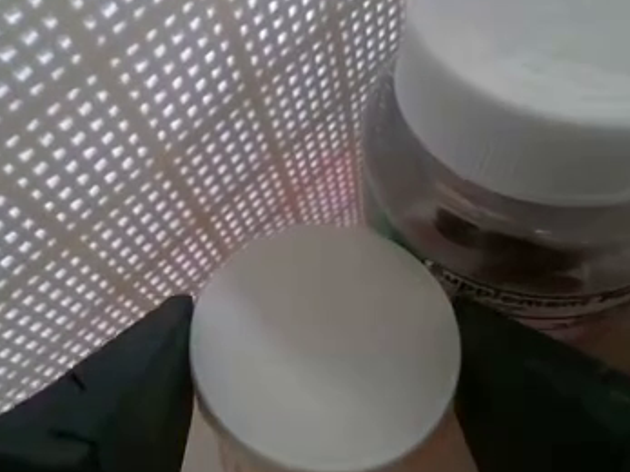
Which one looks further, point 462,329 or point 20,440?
point 462,329

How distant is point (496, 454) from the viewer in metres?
0.088

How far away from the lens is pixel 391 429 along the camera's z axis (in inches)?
3.54

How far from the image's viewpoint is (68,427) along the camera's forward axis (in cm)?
6.0

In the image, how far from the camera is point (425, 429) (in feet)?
0.296

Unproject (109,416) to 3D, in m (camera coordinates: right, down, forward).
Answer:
(-0.022, 0.019, 0.062)

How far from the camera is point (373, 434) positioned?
0.293 feet

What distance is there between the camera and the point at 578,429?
6.9cm

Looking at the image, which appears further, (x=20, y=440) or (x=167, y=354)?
(x=167, y=354)

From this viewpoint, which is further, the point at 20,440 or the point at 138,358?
the point at 138,358

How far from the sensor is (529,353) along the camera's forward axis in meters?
0.082

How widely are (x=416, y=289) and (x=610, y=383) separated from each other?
0.034m

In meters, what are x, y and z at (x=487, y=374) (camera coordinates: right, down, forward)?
(0.025, 0.020, 0.089)

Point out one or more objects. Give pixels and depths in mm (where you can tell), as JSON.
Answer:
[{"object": "white-capped bottle", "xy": [324, 378], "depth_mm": 93}, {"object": "clear jar", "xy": [567, 118]}]

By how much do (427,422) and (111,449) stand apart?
0.048 m

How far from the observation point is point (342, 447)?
0.290ft

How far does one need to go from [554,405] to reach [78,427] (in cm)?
5.5
